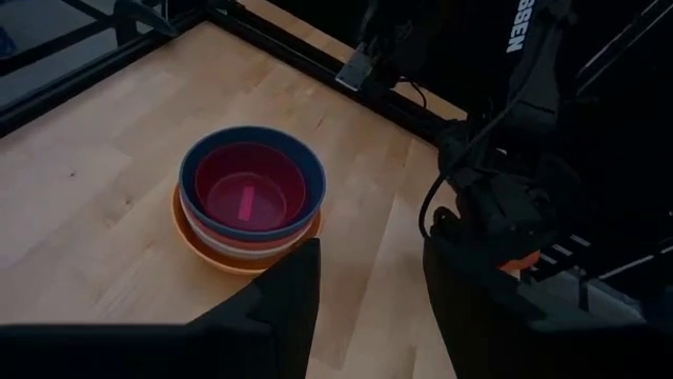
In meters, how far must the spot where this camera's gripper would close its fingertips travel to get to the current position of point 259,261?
0.259

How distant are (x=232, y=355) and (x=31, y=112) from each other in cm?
53.7

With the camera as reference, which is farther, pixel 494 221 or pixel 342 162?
pixel 342 162

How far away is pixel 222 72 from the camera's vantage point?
23.27 inches

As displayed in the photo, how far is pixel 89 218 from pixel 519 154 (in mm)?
465

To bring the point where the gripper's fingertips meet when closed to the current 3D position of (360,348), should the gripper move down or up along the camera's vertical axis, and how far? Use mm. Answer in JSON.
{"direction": "down", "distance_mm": 164}

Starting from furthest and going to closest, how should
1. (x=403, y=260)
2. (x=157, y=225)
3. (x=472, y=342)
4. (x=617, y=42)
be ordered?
(x=617, y=42) > (x=403, y=260) > (x=157, y=225) > (x=472, y=342)

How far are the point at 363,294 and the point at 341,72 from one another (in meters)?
0.443

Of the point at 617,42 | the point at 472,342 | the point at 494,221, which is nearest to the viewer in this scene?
the point at 472,342

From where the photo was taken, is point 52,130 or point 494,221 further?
point 52,130

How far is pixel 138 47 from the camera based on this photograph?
535 millimetres

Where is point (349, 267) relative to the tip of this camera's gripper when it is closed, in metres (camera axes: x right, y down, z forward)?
(0.004, 0.082, 0.346)

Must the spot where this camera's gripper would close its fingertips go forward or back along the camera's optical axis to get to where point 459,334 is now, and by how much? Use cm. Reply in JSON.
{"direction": "back", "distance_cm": 2.9}

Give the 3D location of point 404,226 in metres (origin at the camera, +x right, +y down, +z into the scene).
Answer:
(0.102, 0.054, 0.533)

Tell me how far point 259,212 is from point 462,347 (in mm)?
345

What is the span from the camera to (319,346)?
383 millimetres

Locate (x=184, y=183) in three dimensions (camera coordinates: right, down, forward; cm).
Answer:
(-14.9, -0.8, 32.8)

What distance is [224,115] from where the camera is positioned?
536 mm

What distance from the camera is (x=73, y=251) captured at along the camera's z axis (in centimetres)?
35.0

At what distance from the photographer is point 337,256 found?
459mm

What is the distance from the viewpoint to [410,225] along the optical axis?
539mm

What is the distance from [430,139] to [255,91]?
13.92 inches

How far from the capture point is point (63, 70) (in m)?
0.460

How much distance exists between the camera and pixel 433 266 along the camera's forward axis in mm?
95

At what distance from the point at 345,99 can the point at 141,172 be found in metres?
0.390

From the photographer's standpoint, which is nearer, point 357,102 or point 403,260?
point 403,260

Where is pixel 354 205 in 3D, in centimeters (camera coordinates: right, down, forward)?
(2.4, 2.0, 52.2)
